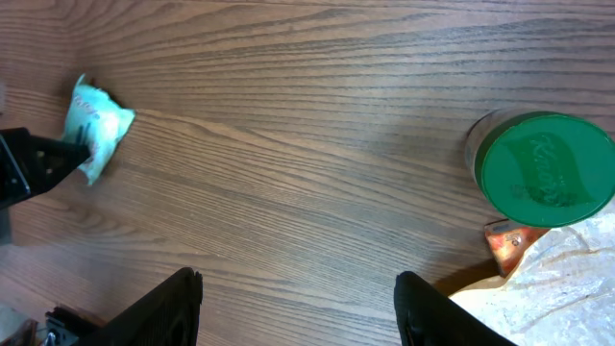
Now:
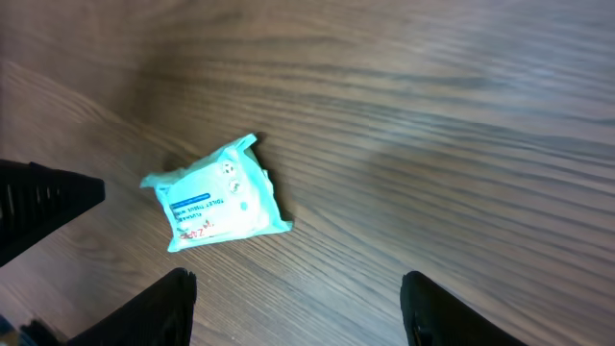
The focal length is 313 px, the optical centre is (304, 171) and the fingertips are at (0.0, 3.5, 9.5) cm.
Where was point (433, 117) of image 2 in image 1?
[310, 43]
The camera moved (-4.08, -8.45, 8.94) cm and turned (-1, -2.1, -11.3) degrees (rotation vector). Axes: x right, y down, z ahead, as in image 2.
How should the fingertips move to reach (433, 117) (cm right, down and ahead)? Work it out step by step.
Match in image 1: (310, 43)
Lens distortion: small
Corrected for the turn = (310, 43) rotated by (1, 2.1, 11.3) degrees = (347, 41)
Parallax in x = 347 - 433 = -86 px
Pixels from centre = 347 - 304 = 43 px
Depth = (focal length · move right - pixels from centre · move ahead) / parallax = (313 · (-4.08) - 43 · 8.94) / (-86) = (-1277.04 - 384.42) / (-86) = -1661.46 / (-86) = 19.3 cm
Right of the camera = (x - centre x) · depth / focal length = (433 - 304) · 19.3 / 313 = 8.0 cm
Down from the camera = (y - centre y) · depth / focal length = (117 - 171) · 19.3 / 313 = -3.3 cm
Offset = (right, down, depth) - fingertips = (8.0, -3.3, 19.3) - (0.0, 3.5, 9.5) = (8.0, -6.8, 9.8) cm
Would closing now pinch that exact spot? no
